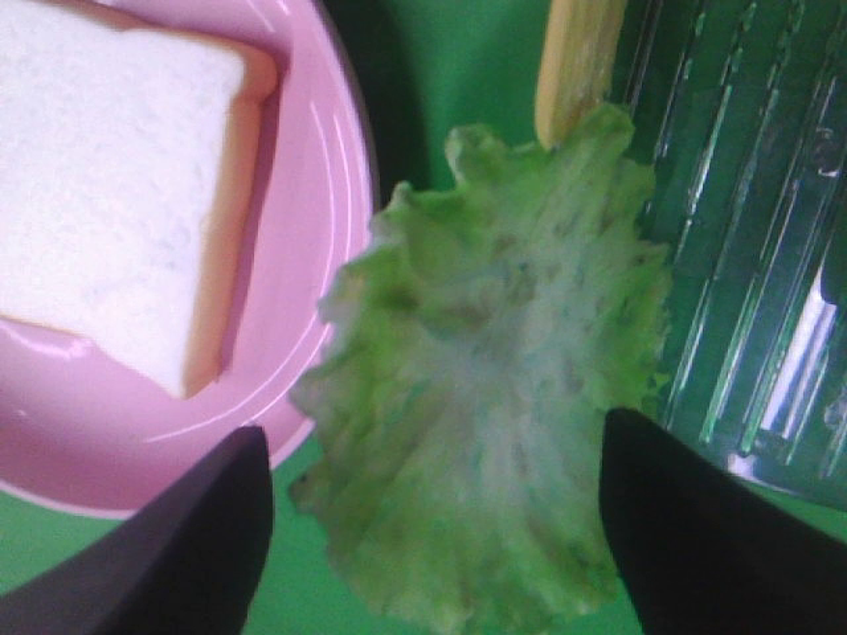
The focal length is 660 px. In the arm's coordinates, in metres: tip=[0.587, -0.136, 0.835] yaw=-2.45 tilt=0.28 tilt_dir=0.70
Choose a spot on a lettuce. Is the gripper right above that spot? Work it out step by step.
Lettuce: at (490, 396)
Going straight down, the gripper lands at: (444, 422)
Offset right in the image ≈ 0.008 m
Offset up in the image ≈ 0.001 m
Image right, in the arm's axes = (cos(yaw), sin(yaw)) = (cos(-2.45), sin(-2.45)) = (-0.770, -0.638)
Image up, in the arm's axes = (-sin(yaw), cos(yaw)) = (0.638, -0.770)
Move = offset right × image right + offset up × image up = 0.008 × (-0.770, -0.638) + 0.001 × (0.638, -0.770) = (-0.006, -0.006) m
Target = tip + move = (0.587, -0.136) + (-0.006, -0.006) = (0.581, -0.142) m
Length of the move = √((-0.006)² + (-0.006)²) = 0.008 m
Lined up (within 0.02 m)? 0.008 < 0.02, so yes
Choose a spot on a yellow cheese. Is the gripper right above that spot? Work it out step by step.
Yellow cheese: at (576, 60)
Going straight down, the gripper lands at: (444, 422)
Offset right in the image ≈ 0.018 m
Offset up in the image ≈ 0.069 m
Image right, in the arm's axes = (cos(yaw), sin(yaw)) = (cos(-2.45), sin(-2.45)) = (-0.770, -0.638)
Image up, in the arm's axes = (-sin(yaw), cos(yaw)) = (0.638, -0.770)
Move = offset right × image right + offset up × image up = 0.018 × (-0.770, -0.638) + 0.069 × (0.638, -0.770) = (0.030, -0.065) m
Target = tip + move = (0.587, -0.136) + (0.030, -0.065) = (0.617, -0.201) m
Length of the move = √(0.030² + (-0.065)²) = 0.072 m
Lined up (within 0.02 m)? 0.072 ≥ 0.02, so no
